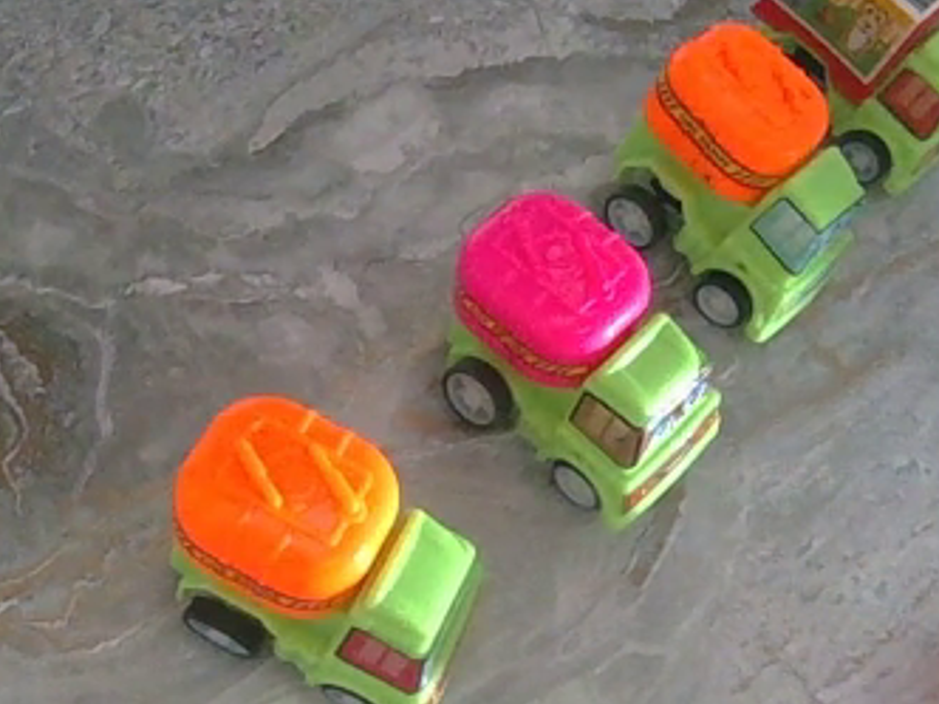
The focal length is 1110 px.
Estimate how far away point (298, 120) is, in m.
0.215
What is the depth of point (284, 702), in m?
0.176
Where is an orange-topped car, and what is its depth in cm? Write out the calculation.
Location: (301, 558)
Edges: (176, 483), (462, 626)
Span in pixels = √((462 − 176)² + (626 − 483)²) = 320 px
Actual span ≈ 4.6 cm
Distance from the camera = focal length × actual span / span in pixels = 1110 × 4.6 / 320 = 16.0 cm
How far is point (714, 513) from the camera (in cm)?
20.1
